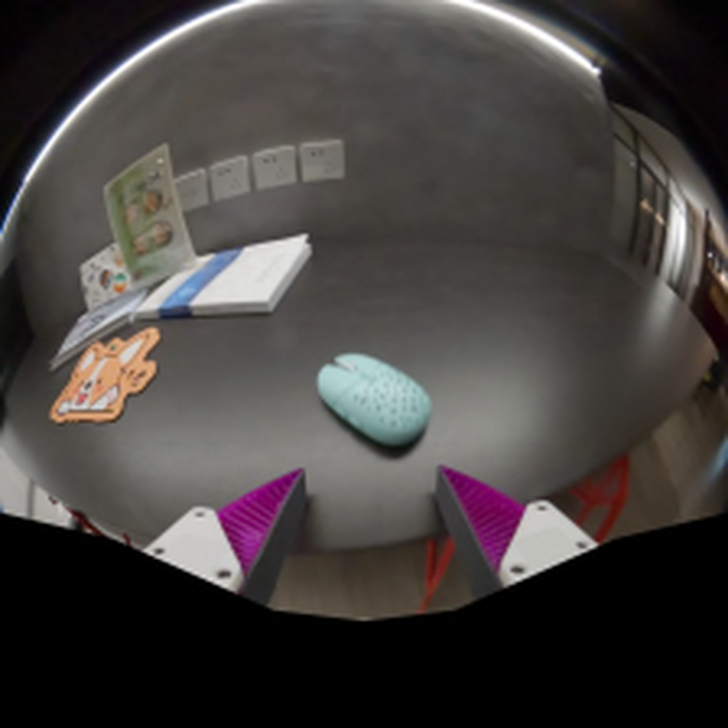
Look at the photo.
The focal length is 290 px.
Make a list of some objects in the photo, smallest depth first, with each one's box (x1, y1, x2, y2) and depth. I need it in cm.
- light blue computer mouse: [318, 354, 432, 445], 21.3 cm
- white book: [136, 234, 312, 318], 41.6 cm
- white wall socket: [176, 169, 208, 211], 45.5 cm
- white wall socket: [211, 156, 250, 202], 46.4 cm
- white wall socket: [254, 146, 296, 188], 46.9 cm
- white wall socket: [299, 140, 344, 182], 47.7 cm

